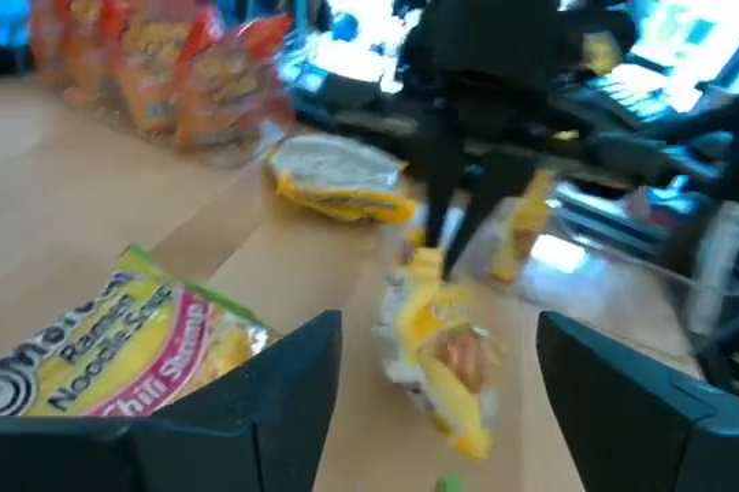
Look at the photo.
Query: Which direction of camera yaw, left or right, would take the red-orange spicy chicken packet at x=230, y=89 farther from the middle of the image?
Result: Right.
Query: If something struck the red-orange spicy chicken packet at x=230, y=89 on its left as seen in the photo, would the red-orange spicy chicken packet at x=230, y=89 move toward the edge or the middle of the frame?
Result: The middle.
